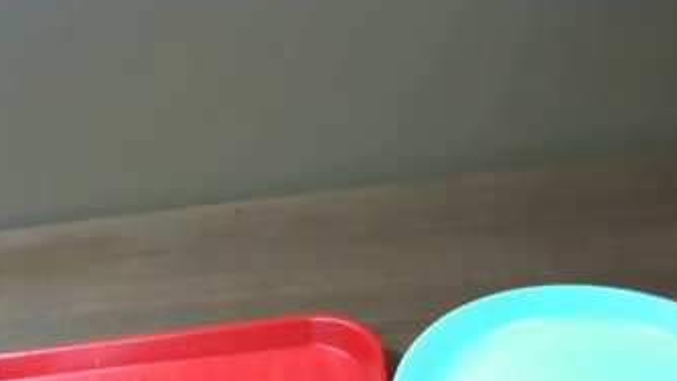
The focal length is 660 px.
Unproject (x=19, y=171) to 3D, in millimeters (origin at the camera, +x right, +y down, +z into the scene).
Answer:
(-325, -20, 642)

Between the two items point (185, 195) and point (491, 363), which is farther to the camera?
point (185, 195)

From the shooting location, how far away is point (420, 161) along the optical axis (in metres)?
0.629

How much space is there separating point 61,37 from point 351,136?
0.924 ft

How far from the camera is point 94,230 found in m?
0.633

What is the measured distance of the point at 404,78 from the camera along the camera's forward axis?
596mm

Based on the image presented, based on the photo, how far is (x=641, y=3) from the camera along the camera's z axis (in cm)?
56.7

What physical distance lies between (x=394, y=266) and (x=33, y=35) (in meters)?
0.388

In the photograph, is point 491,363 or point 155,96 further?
point 155,96

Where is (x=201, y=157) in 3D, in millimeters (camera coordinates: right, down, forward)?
(-134, -32, 631)

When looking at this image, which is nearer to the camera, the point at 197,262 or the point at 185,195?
the point at 197,262

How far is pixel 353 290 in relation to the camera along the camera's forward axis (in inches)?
18.49

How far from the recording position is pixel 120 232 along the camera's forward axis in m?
0.619

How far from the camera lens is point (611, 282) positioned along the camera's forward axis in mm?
439

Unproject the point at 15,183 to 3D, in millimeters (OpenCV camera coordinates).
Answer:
(-332, -7, 647)

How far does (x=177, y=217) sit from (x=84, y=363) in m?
0.229

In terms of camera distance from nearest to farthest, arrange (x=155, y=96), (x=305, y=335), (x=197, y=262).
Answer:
(x=305, y=335) → (x=197, y=262) → (x=155, y=96)

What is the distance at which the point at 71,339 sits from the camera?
1.520 feet

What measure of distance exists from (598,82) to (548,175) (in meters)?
0.091

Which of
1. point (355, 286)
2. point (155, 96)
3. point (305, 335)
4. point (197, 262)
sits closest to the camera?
point (305, 335)

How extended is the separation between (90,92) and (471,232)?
36.9 cm

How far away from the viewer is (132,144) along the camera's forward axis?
0.628m

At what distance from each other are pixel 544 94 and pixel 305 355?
1.102 feet
